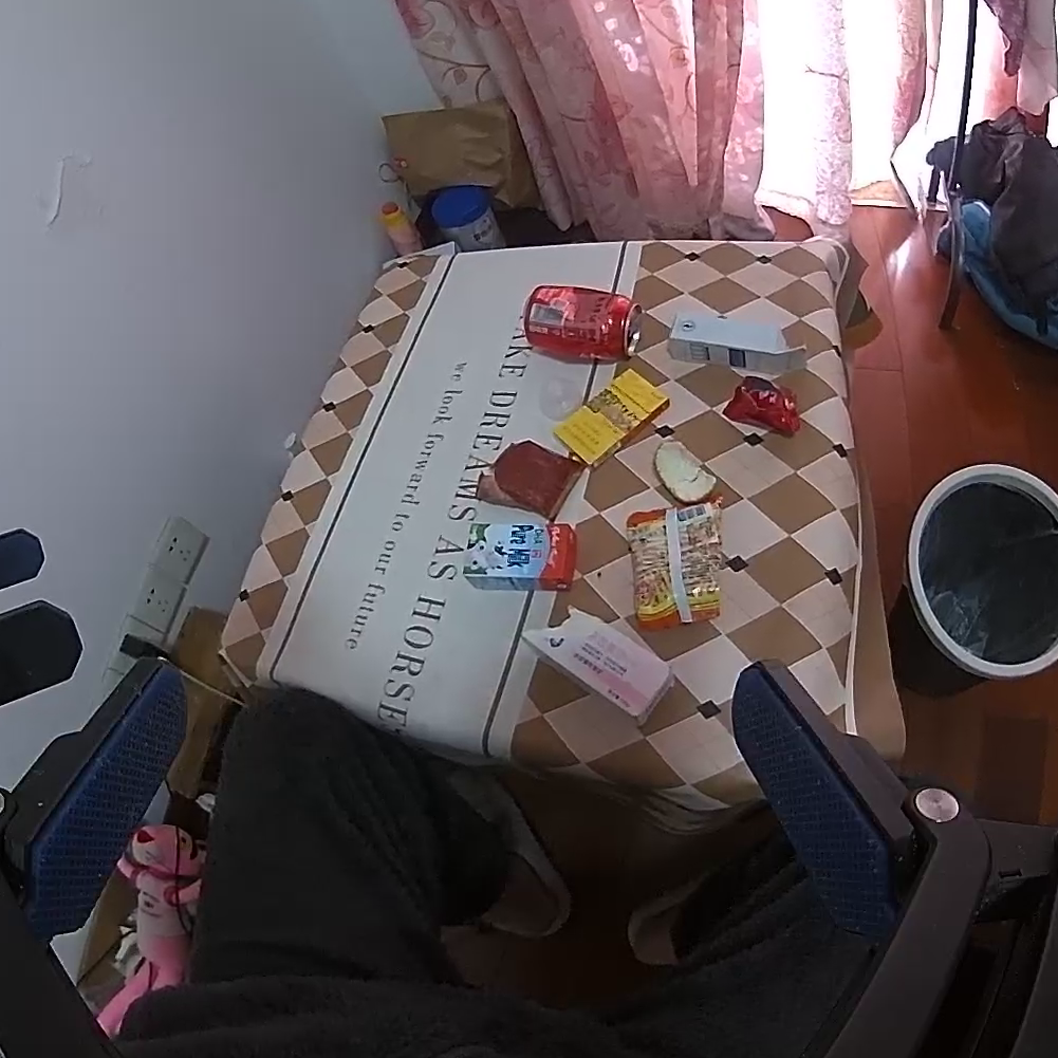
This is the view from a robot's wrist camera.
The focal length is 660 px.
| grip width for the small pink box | 4.7 centimeters |
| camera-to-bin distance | 62.3 centimeters |
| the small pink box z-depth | 44.9 centimeters |
